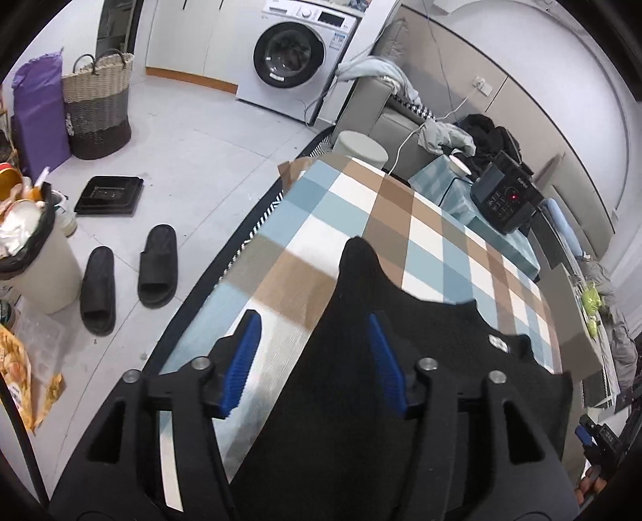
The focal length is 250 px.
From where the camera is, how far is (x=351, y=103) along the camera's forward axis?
130.3cm

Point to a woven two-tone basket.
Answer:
(96, 104)

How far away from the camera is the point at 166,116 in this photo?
4.414 ft

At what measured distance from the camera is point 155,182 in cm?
97.6

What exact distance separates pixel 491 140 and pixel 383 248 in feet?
6.025

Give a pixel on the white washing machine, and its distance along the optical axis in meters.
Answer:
[299,52], 1.324 meters

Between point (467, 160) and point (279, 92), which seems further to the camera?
point (279, 92)

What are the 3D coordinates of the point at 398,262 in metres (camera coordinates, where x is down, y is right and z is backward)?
(0.010, 0.115, -0.324)

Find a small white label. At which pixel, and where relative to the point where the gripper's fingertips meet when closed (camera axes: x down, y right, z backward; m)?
(498, 344), offset (0.099, 0.277, -0.149)

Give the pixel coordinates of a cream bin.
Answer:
[36, 257]

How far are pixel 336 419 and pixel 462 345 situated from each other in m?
0.184

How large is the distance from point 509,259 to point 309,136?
1557mm

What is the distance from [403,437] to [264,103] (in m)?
2.181

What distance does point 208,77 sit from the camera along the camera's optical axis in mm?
1725

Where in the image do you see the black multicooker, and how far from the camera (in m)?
[508, 196], 0.757 m

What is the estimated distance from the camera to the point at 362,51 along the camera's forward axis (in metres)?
1.131

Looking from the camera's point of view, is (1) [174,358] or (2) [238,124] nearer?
(1) [174,358]

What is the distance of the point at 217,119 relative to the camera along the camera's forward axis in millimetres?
1496

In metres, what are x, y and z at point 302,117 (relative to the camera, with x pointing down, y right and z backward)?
(-1.107, -0.091, -1.771)

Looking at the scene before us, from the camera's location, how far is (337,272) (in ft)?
0.922

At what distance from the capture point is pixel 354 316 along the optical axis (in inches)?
8.65

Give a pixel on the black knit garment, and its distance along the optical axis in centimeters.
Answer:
(361, 381), 18.0 centimeters

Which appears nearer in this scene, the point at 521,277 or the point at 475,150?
the point at 521,277
